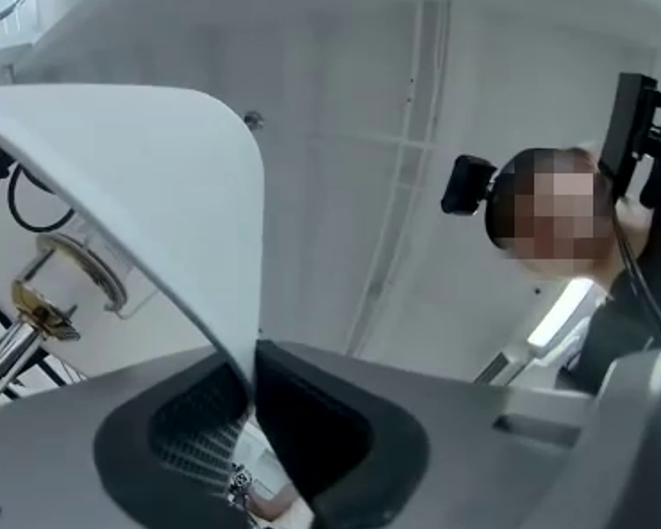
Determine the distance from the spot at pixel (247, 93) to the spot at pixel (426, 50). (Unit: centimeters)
190.0
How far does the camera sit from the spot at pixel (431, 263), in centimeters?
283.8
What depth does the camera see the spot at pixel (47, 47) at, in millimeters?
1470
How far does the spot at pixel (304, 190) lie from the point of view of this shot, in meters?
3.027
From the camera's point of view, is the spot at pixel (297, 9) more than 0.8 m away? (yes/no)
yes
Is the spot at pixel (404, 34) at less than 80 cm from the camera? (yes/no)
no
